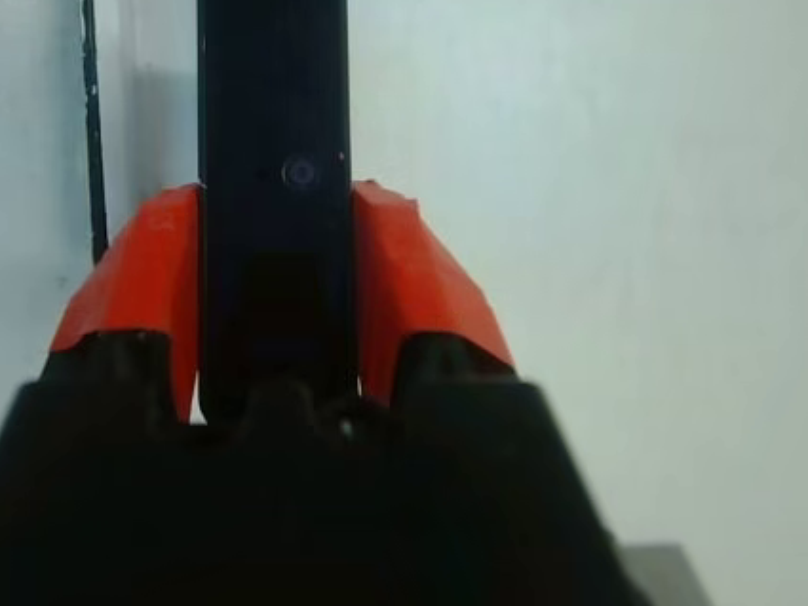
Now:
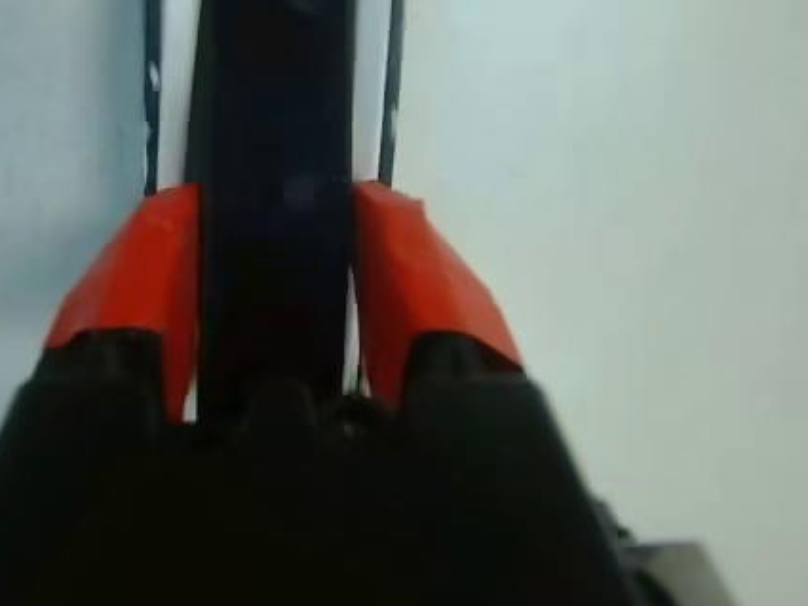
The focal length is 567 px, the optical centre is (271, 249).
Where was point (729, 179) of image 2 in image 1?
[587, 3]
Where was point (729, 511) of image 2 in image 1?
[657, 319]
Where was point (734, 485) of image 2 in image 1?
[656, 292]
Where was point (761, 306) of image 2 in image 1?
[642, 118]
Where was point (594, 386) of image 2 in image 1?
[504, 200]
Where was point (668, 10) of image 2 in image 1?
out of view
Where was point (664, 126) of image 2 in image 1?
out of view
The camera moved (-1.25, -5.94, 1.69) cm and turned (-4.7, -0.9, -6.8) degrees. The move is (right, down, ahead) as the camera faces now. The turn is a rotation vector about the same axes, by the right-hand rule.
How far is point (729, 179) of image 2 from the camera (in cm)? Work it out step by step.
Same point in image 1: (587, 3)
Lens distortion: small
Without the rotation = (587, 3) rotated by (4.7, 0.9, 6.8) degrees = (642, -15)
Disparity in y = -15 − 179 = -194 px
Pixels from centre = -15 − 249 = -264 px
Depth = (focal length × move down − pixels from centre × move ahead) / disparity = (567 × (-5.94) − (-264) × 1.69) / (-194) = (-3367.98 − (-446.16)) / (-194) = -2921.82 / (-194) = 15.1 cm
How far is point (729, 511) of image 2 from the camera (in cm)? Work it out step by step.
Same point in image 1: (657, 319)
Lens distortion: small
Without the rotation = (657, 319) rotated by (4.7, 0.9, 6.8) degrees = (658, 318)
Disparity in y = 318 − 511 = -193 px
Pixels from centre = 318 − 249 = 69 px
Depth = (focal length × move down − pixels from centre × move ahead) / disparity = (567 × (-5.94) − 69 × 1.69) / (-193) = (-3367.98 − 116.61) / (-193) = -3484.59 / (-193) = 18.1 cm
